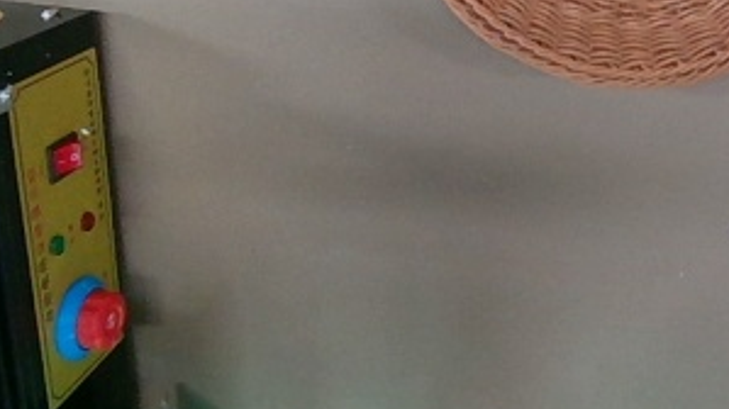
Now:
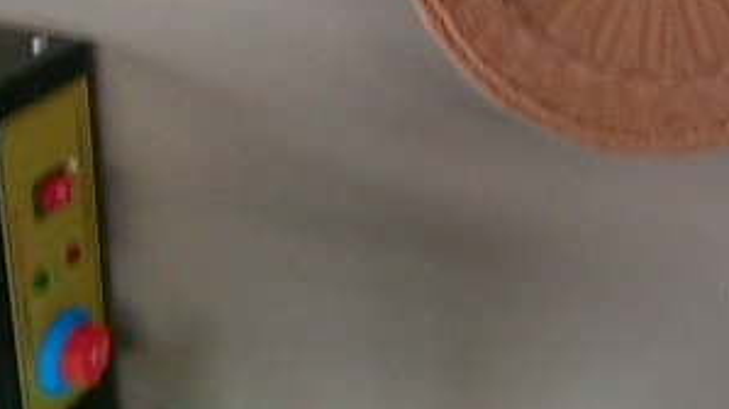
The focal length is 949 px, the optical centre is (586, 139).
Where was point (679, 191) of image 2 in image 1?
[674, 130]
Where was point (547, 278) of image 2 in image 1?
[550, 226]
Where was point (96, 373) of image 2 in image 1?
[114, 339]
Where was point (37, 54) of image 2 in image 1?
[47, 20]
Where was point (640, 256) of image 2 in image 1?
[640, 199]
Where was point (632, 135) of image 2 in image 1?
[625, 68]
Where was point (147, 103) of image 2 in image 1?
[154, 72]
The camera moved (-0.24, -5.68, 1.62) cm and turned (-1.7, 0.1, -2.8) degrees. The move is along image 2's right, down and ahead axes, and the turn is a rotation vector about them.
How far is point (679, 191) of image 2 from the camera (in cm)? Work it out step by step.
Same point in image 1: (674, 130)
Lens distortion: small
Corrected for the turn = (674, 130) rotated by (1.7, -0.1, 2.8) degrees = (673, 106)
Disparity in y = 106 - 191 = -85 px
Pixels from centre = 106 - 139 = -33 px
Depth = (focal length * move down - pixels from centre * move ahead) / disparity = (949 * (-5.68) - (-33) * 1.62) / (-85) = (-5390.32 - (-53.46)) / (-85) = -5336.86 / (-85) = 62.8 cm
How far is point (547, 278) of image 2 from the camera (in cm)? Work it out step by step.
Same point in image 1: (550, 226)
Lens distortion: small
Corrected for the turn = (550, 226) rotated by (1.7, -0.1, 2.8) degrees = (545, 196)
Disparity in y = 196 - 278 = -82 px
Pixels from centre = 196 - 139 = 57 px
Depth = (focal length * move down - pixels from centre * move ahead) / disparity = (949 * (-5.68) - 57 * 1.62) / (-82) = (-5390.32 - 92.34) / (-82) = -5482.66 / (-82) = 66.9 cm
